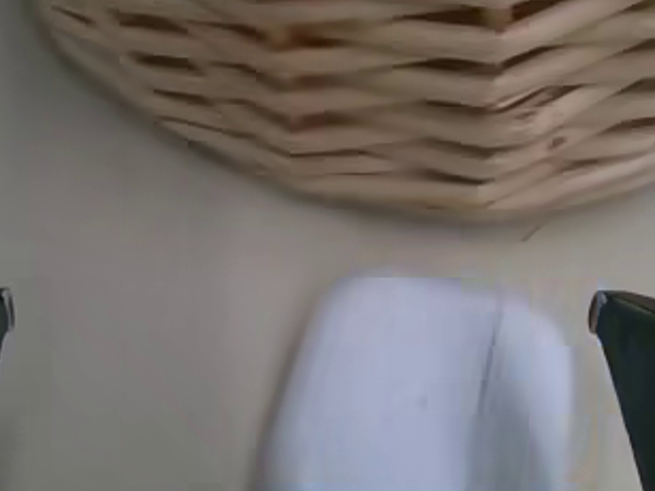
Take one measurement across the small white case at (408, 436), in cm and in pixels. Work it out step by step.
Actual size ≈ 5.0 cm
Edge pixels: (281, 401), (567, 482)
Size in pixels = √((567 - 281)² + (482 - 401)²) = 297 px
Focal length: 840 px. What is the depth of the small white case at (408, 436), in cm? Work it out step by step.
Distance from the camera = focal length × actual size / size in pixels = 840 × 5.0 / 297 = 14.1 cm
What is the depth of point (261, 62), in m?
0.154
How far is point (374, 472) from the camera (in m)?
0.140
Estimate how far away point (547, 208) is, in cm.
15.3
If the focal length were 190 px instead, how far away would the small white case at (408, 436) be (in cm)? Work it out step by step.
Distance from the camera = focal length × actual size / size in pixels = 190 × 5.0 / 297 = 3.2 cm
